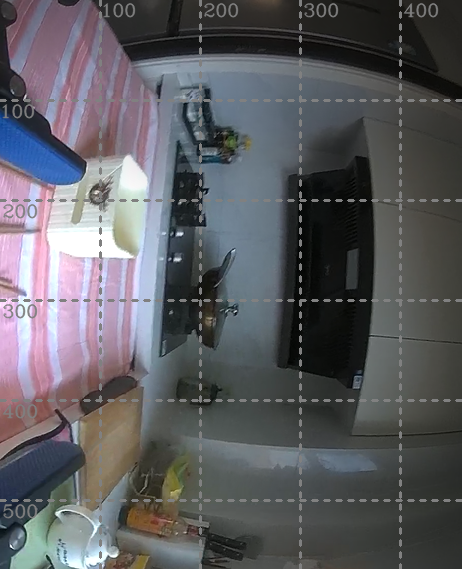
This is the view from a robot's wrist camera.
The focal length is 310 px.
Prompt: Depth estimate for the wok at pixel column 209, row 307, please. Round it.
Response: Approximately 107 centimetres.

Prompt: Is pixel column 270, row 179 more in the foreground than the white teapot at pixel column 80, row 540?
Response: No.

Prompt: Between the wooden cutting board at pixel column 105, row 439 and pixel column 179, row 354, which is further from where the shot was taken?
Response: Pixel column 179, row 354.

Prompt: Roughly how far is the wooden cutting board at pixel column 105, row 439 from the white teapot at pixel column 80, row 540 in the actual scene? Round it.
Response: Approximately 24 centimetres.

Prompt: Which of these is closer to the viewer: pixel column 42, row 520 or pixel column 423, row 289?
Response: Pixel column 42, row 520.

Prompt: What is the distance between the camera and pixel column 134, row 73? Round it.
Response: Approximately 70 centimetres.

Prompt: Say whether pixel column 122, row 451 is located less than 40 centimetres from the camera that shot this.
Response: No.

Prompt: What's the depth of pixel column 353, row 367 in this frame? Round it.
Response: Approximately 107 centimetres.

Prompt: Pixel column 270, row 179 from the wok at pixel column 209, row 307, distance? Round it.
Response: Approximately 78 centimetres.

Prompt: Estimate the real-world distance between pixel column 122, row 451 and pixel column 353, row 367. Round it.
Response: Approximately 84 centimetres.

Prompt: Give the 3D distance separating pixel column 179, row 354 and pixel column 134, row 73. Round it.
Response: Approximately 108 centimetres.

